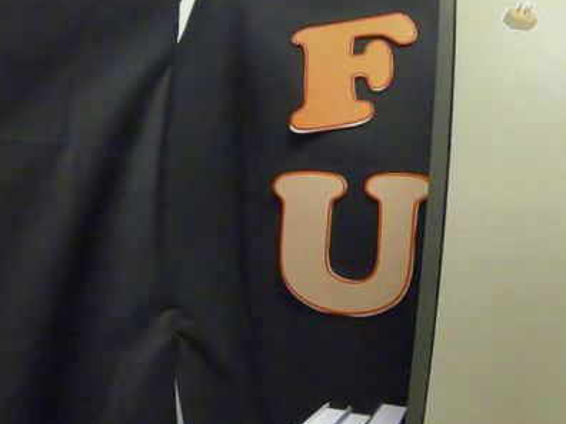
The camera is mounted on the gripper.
Between the surface at (x=183, y=174) and the surface at (x=458, y=283), the one lying at greater depth is the surface at (x=183, y=174).
Of the two, the surface at (x=436, y=371) and the surface at (x=187, y=129), the one nearest the camera is the surface at (x=436, y=371).
Straight-line distance, the beige double-door shoe cabinet @ (x=549, y=330) to the surface at (x=458, y=283): 10 centimeters.
The 3D distance between the surface at (x=288, y=40) and the surface at (x=503, y=36) comes to 71 centimeters.
The beige double-door shoe cabinet @ (x=549, y=330) sits 35 centimeters from the camera.
The distance from the surface at (x=552, y=296) to the surface at (x=183, y=174) is 85 centimeters.
